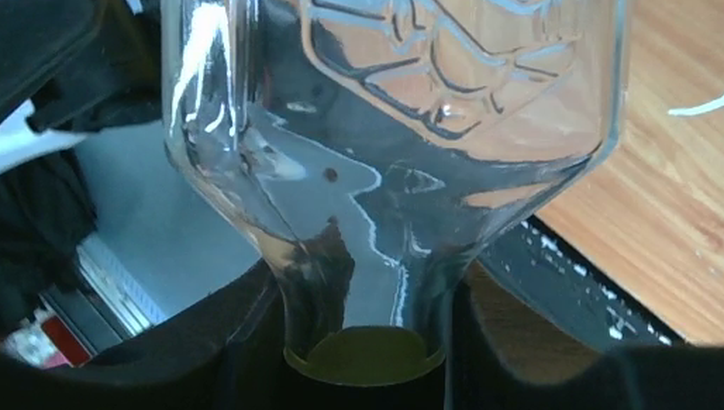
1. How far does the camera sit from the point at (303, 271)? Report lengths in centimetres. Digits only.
10.5
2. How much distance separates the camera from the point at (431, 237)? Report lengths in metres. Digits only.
0.104
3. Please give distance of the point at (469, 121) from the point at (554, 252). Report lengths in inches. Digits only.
10.8
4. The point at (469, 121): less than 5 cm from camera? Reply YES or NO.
NO.
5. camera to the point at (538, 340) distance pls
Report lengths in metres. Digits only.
0.079
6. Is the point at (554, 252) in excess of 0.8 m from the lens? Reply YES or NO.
NO.
